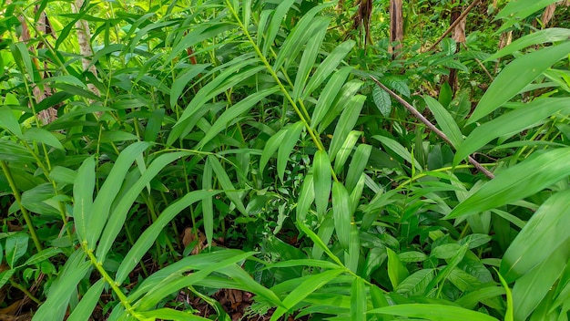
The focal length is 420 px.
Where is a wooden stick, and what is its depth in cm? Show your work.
Location: (432, 126)
Edge pixels: (370, 77), (492, 179)
Span in the image = sqrt((492 - 370)**2 + (179 - 77)**2) = 159 px
True span ~ 50.4 cm
Distance = focal length * true span / span in the image = 420 * 50.4 / 159 = 133.1 cm
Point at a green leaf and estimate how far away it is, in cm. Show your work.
Location: (129, 201)
Edge pixels: (96, 255), (172, 152)
Span in the image = sqrt((172 - 96)**2 + (255 - 152)**2) = 128 px
True span ~ 31.6 cm
Distance = focal length * true span / span in the image = 420 * 31.6 / 128 = 103.7 cm
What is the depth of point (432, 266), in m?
1.133
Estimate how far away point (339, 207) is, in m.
1.140
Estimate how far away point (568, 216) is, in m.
0.734
